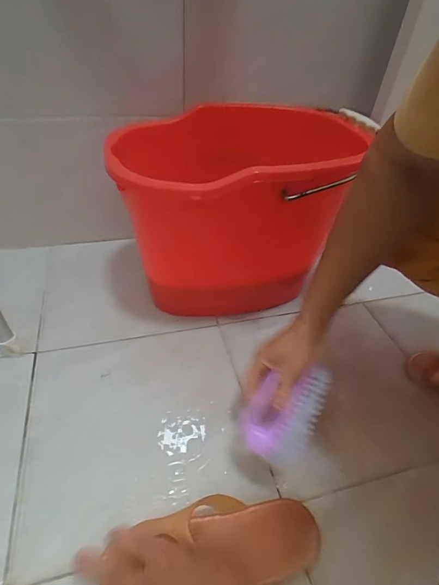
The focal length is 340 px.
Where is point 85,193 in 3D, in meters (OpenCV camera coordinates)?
(-0.292, -0.216, 0.749)

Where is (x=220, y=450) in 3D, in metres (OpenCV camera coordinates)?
(0.002, 0.207, 0.452)

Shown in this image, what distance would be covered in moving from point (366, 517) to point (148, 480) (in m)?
0.27

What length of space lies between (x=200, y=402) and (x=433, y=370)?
385mm

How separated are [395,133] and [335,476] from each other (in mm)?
399

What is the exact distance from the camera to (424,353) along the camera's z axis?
0.59 meters

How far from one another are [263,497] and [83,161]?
2.115 ft

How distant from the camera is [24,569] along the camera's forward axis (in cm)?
35.5

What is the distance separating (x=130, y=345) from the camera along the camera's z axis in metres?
0.58

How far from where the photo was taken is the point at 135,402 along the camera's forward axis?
0.50 m

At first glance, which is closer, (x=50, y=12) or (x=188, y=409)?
(x=50, y=12)

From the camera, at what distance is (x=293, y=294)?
675 millimetres

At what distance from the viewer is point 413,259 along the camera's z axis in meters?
0.39

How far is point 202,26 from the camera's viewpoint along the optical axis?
0.52 metres

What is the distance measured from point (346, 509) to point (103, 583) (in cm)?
28.2

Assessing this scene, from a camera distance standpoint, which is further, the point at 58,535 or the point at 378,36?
the point at 378,36

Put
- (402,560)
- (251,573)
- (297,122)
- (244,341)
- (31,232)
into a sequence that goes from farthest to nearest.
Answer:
(31,232) > (297,122) > (244,341) > (402,560) > (251,573)

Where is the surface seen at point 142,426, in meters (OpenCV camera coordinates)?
(-0.105, 0.183, 0.470)

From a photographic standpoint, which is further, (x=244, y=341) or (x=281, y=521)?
(x=244, y=341)

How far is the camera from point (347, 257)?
1.256 feet

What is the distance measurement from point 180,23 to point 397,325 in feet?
2.00

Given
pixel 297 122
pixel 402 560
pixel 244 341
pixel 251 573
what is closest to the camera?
pixel 251 573

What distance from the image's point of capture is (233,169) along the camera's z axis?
0.70 meters
